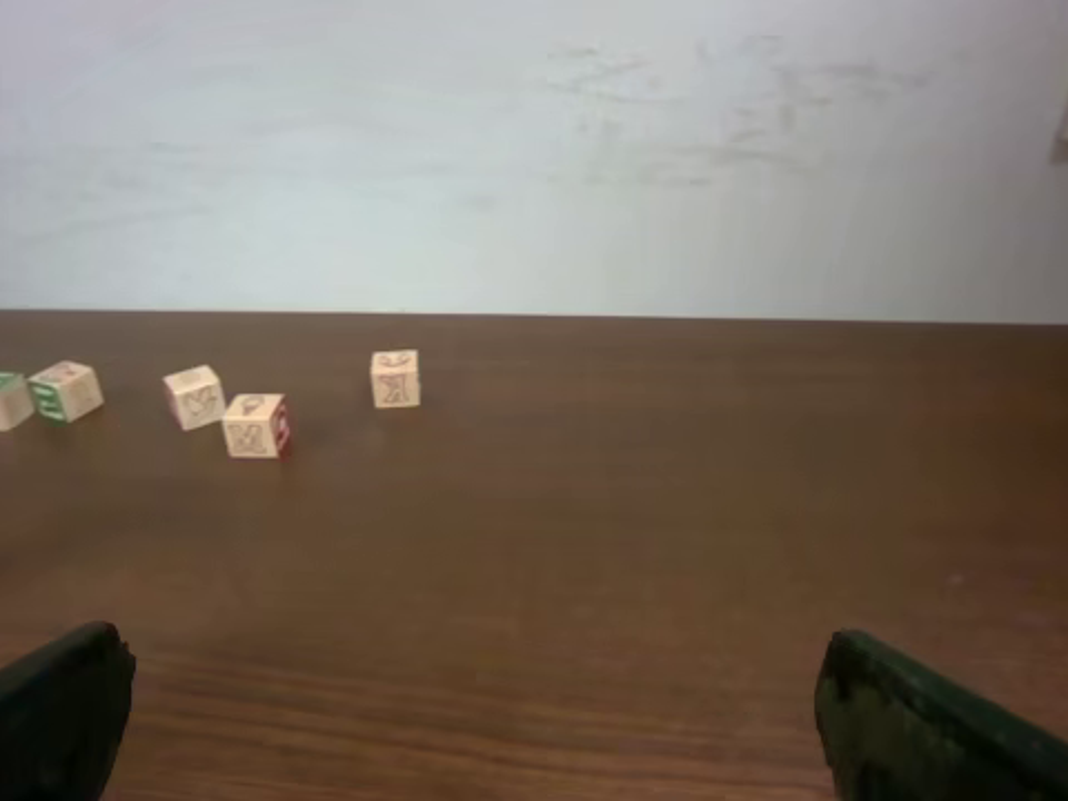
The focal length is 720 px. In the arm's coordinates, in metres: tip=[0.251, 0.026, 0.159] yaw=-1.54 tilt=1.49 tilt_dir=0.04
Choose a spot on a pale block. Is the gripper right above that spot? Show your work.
Pale block: at (192, 388)
Going straight down, the gripper lands: below the image
Error right in the image ≈ -0.191 m
Error up in the image ≈ 0.349 m
Image right, in the arm's axes = (cos(yaw), sin(yaw)) = (cos(-1.54), sin(-1.54)) = (0.031, -1.000)
Image up, in the arm's axes = (-sin(yaw), cos(yaw)) = (1.000, 0.031)
Move = error right × image right + error up × image up = -0.191 × (0.031, -1.000) + 0.349 × (1.000, 0.031) = (0.343, 0.202) m
New position = tip + move = (0.251, 0.026) + (0.343, 0.202) = (0.594, 0.228) m
Distance to move = √(0.343² + 0.202²) = 0.398 m
Lined up (within 0.02 m)? 0.398 ≥ 0.02, so no
